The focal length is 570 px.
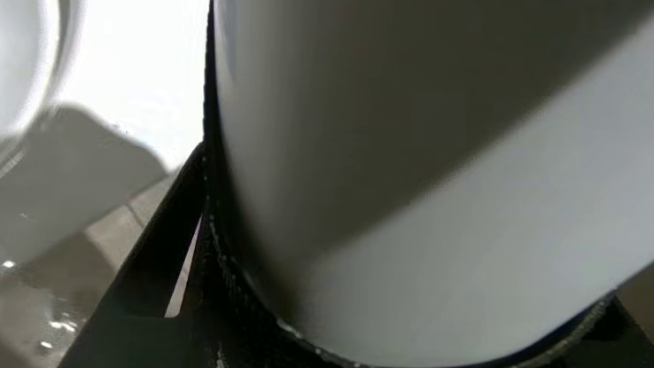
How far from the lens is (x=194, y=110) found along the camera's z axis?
1.235 feet

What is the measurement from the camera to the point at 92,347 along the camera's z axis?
0.251 ft

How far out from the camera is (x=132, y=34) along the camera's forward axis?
35.4 centimetres

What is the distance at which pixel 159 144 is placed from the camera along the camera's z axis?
0.370 metres

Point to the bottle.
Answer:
(483, 85)

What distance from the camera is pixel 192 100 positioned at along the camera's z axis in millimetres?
376
